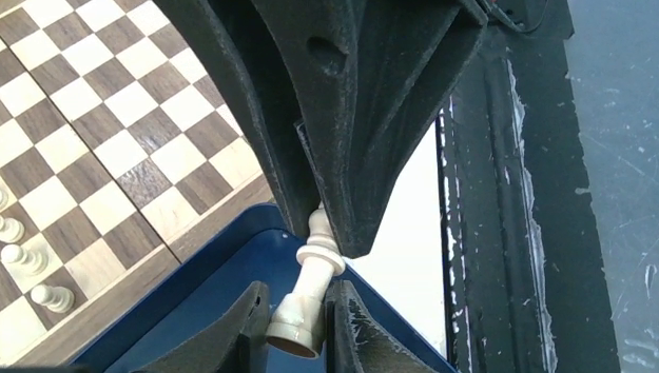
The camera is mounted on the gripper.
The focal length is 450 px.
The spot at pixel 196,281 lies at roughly 12 inches from the camera.
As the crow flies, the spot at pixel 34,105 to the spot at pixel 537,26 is 16 inches.
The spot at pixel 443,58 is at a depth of 5 inches.
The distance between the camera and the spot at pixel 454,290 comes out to 12 inches.
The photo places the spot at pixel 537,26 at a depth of 16 inches.
